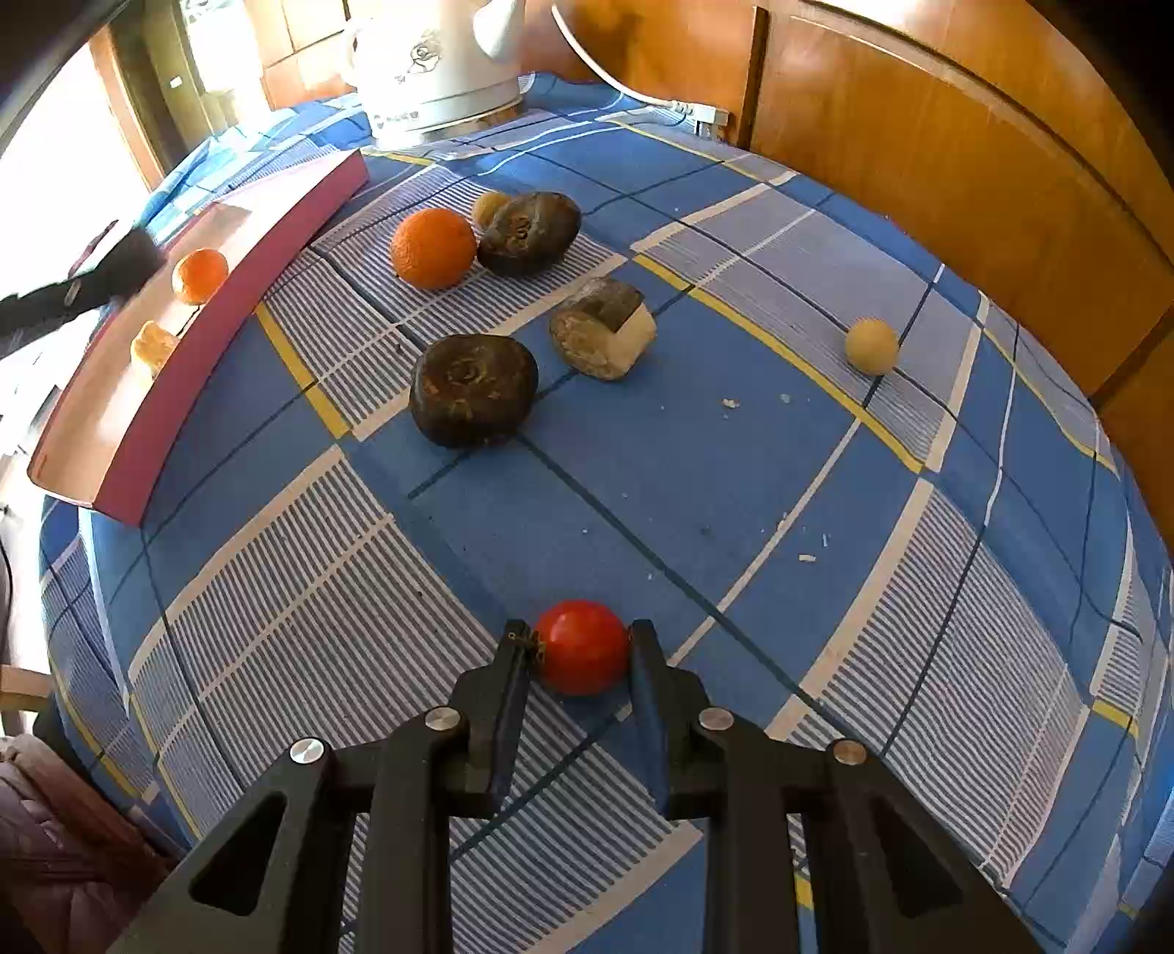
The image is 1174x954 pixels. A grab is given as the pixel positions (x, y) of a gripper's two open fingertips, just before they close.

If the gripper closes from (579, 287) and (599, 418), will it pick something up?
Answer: Yes

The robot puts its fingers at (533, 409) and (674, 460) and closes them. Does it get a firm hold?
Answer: No

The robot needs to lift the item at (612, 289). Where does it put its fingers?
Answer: [[542, 327], [663, 366]]

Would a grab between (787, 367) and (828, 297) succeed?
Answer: No

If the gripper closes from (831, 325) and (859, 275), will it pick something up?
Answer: No

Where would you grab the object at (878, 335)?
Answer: [[809, 332], [916, 393]]

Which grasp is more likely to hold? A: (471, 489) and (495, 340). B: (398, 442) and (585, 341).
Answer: A

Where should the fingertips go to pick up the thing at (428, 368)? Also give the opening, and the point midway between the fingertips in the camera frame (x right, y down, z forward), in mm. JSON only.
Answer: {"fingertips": [[484, 321], [486, 519]], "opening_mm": 85, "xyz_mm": [-32, -37, 148]}

